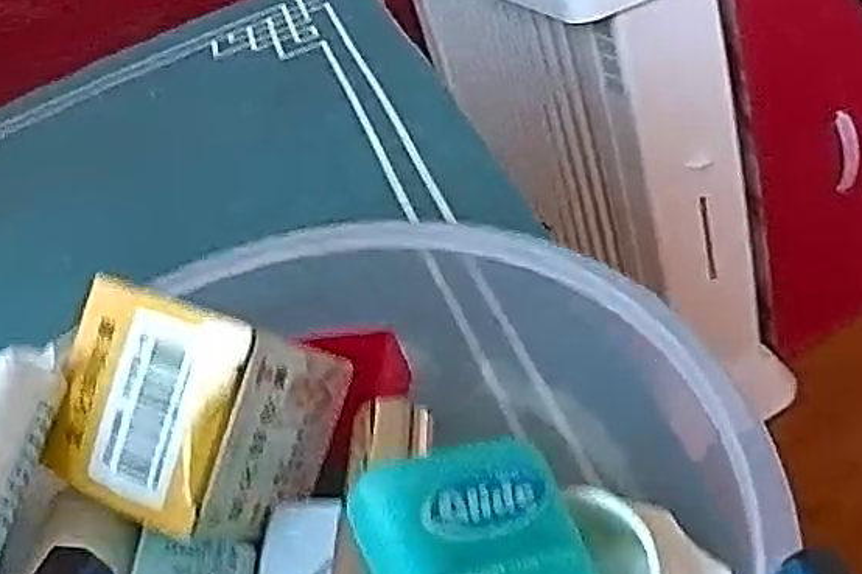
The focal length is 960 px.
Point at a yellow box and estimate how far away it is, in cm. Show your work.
Position in the image: (193, 422)
Endpoints: (151, 527), (227, 318)
Span in the image = √((227 − 151)² + (527 − 318)²) = 222 px
Physical span ≈ 4.4 cm
Depth = focal length × physical span ÷ span in the image = 960 × 4.4 ÷ 222 = 19.0 cm
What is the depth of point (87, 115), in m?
0.525
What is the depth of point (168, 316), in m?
0.189
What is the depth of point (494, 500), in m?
0.169
